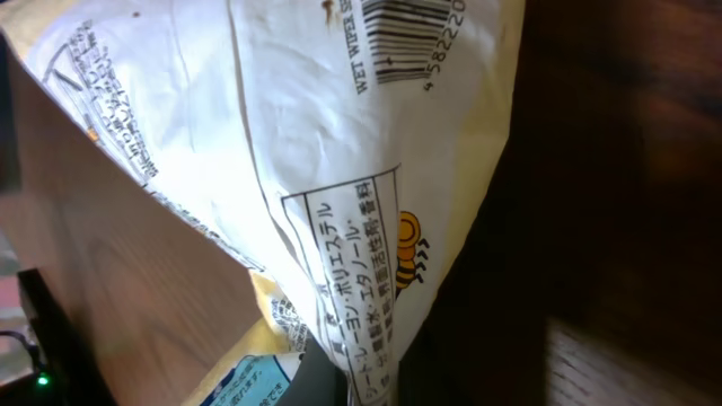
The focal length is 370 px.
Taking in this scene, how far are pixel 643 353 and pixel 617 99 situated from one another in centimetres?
5.5

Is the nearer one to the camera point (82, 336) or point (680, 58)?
point (680, 58)

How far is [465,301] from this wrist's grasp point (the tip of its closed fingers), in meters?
0.033

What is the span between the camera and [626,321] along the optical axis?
0.081 meters

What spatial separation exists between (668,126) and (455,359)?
8.0cm

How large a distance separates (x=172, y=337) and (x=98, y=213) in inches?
5.15

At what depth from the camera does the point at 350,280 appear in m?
0.067

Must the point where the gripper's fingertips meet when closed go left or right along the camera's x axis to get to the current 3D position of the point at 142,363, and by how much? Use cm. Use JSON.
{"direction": "left", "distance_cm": 17.2}

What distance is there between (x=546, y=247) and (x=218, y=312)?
169mm

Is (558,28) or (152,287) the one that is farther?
(152,287)

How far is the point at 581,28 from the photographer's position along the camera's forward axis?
77mm

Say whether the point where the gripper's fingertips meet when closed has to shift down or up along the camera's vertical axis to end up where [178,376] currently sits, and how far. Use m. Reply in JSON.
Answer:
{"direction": "down", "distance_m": 0.084}

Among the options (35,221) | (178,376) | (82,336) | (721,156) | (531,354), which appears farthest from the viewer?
(35,221)

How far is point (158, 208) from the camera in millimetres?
222

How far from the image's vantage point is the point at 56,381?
0.395 meters

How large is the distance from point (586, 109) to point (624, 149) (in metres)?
0.011

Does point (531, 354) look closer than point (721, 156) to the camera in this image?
No

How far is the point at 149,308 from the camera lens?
0.260 m

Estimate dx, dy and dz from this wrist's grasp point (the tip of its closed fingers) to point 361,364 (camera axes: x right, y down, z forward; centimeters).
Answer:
(0.1, -0.7, -3.2)

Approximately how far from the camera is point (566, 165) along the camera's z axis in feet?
0.272

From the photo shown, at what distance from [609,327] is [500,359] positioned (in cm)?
2.9

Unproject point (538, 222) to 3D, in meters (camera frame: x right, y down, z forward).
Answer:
(0.044, 0.005, 0.089)

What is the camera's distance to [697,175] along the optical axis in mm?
69

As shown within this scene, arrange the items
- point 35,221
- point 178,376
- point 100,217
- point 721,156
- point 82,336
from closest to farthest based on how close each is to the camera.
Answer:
point 721,156 < point 178,376 < point 100,217 < point 82,336 < point 35,221

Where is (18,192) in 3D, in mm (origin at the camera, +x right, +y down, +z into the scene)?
(-465, -13, 498)

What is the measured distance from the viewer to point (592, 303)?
8.4 centimetres

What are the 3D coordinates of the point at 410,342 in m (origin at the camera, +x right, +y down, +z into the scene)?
(0.010, 0.027, 0.071)
